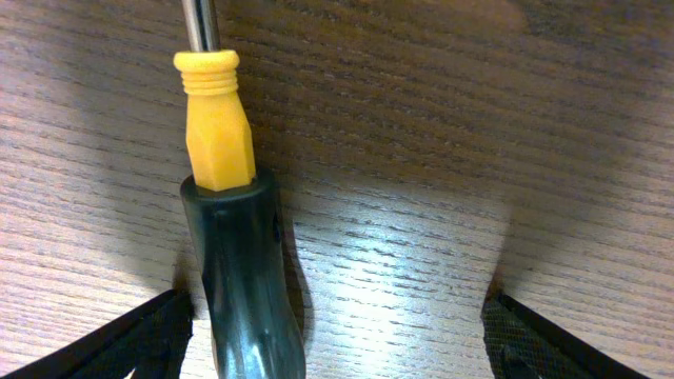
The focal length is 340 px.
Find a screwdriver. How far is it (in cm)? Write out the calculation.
Location: (228, 191)
Edges: (182, 199), (274, 183)
Apparent size = √((274 - 182)² + (199 - 183)²) = 93 px
True size ≈ 1.7 cm
Depth = focal length × true size / apparent size = 340 × 1.7 / 93 = 6.2 cm
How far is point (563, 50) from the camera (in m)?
0.066
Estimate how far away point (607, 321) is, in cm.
9.9
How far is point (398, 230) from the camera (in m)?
0.086
